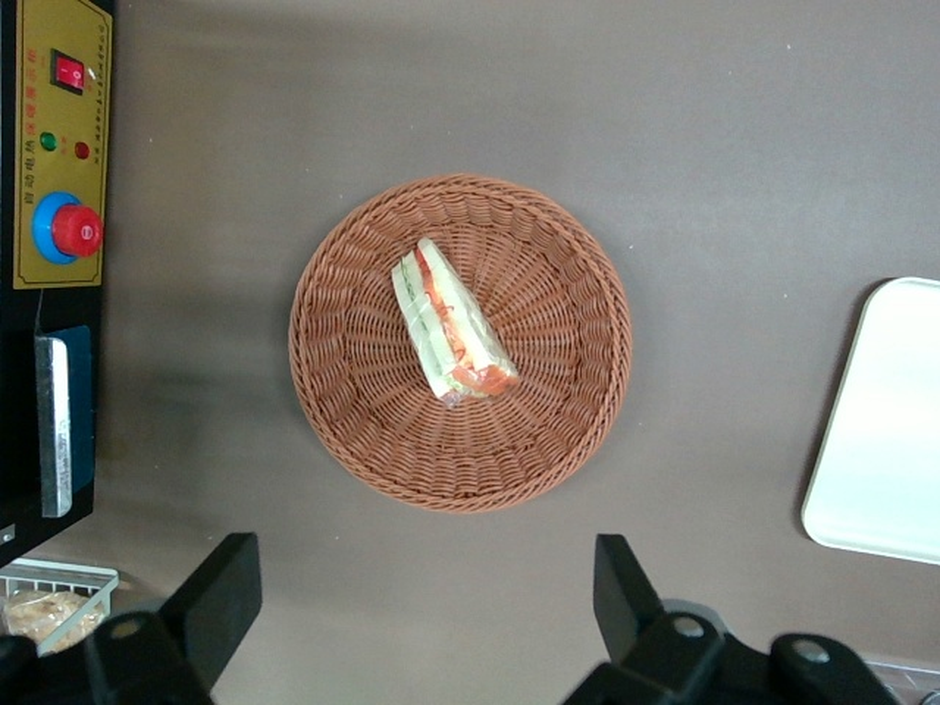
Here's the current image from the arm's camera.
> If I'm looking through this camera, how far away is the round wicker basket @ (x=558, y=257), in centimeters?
49.5 cm
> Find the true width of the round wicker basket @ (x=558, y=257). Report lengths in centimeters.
29.3 cm
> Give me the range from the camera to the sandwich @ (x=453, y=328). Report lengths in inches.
17.0 in
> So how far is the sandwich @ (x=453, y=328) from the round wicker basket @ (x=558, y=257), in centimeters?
12.7 cm
